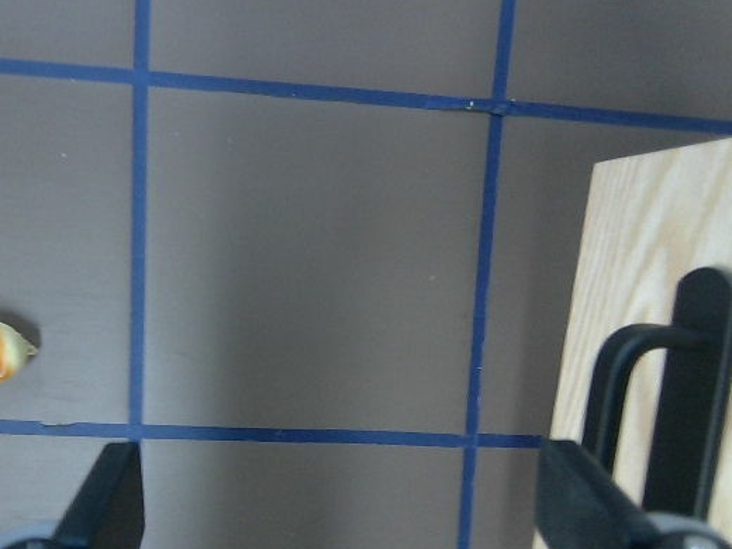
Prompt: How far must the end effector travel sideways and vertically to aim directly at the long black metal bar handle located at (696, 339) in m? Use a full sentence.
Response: Getting the TCP in line with the long black metal bar handle located at (696, 339) takes 0.14 m to the right and 0.00 m up.

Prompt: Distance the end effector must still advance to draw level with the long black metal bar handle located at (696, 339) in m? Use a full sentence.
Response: For the fingertips to be even with the long black metal bar handle located at (696, 339), the arm must advance 0.09 m.

